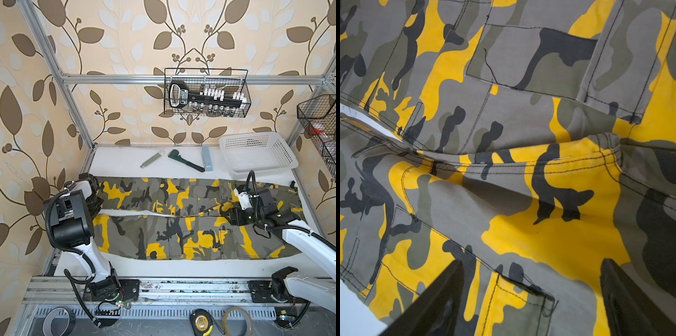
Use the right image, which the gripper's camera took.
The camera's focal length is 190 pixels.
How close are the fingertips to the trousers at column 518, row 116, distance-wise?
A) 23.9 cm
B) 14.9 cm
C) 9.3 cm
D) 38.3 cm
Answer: B
